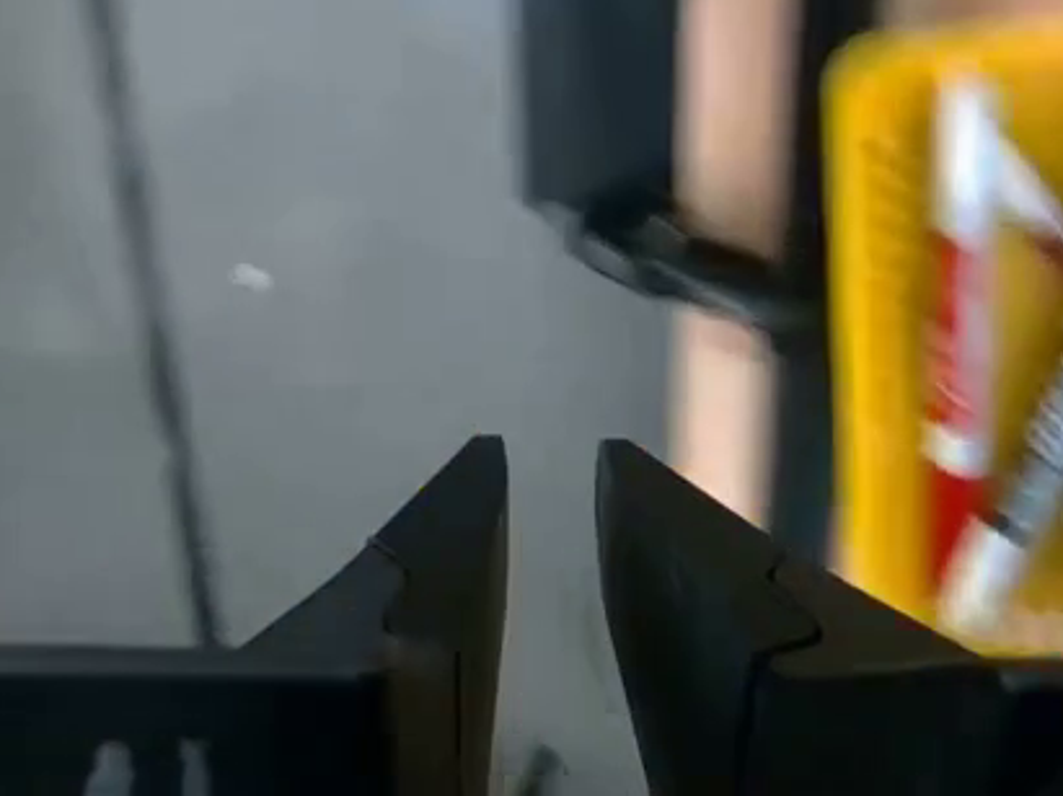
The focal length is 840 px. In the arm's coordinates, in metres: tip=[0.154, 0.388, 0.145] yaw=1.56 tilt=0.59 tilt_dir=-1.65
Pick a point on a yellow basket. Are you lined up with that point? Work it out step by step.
Yellow basket: at (1053, 60)
Going straight down, the gripper lands at: (778, 310)
Offset right in the picture ≈ 0.044 m
Offset up in the picture ≈ 0.053 m
Picture right, in the arm's axes = (cos(yaw), sin(yaw)) = (cos(1.56), sin(1.56)) = (0.011, 1.000)
Picture up, in the arm's axes = (-sin(yaw), cos(yaw)) = (-1.000, 0.011)
Move = offset right · picture right + offset up · picture up = 0.044 · (0.011, 1.000) + 0.053 · (-1.000, 0.011) = (-0.053, 0.045) m
New position = tip + move = (0.154, 0.388) + (-0.053, 0.045) = (0.101, 0.433) m
Length of the move = √((-0.053)² + 0.045²) = 0.070 m
Lined up (within 0.02 m)? 0.070 ≥ 0.02, so no
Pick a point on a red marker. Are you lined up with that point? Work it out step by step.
Red marker: at (966, 127)
Going straight down, the gripper lands at: (778, 310)
Offset right in the picture ≈ 0.033 m
Offset up in the picture ≈ 0.041 m
Picture right, in the arm's axes = (cos(yaw), sin(yaw)) = (cos(1.56), sin(1.56)) = (0.011, 1.000)
Picture up, in the arm's axes = (-sin(yaw), cos(yaw)) = (-1.000, 0.011)
Move = offset right · picture right + offset up · picture up = 0.033 · (0.011, 1.000) + 0.041 · (-1.000, 0.011) = (-0.041, 0.033) m
New position = tip + move = (0.154, 0.388) + (-0.041, 0.033) = (0.113, 0.421) m
Length of the move = √((-0.041)² + 0.033²) = 0.053 m
Lined up (within 0.02 m)? 0.053 ≥ 0.02, so no
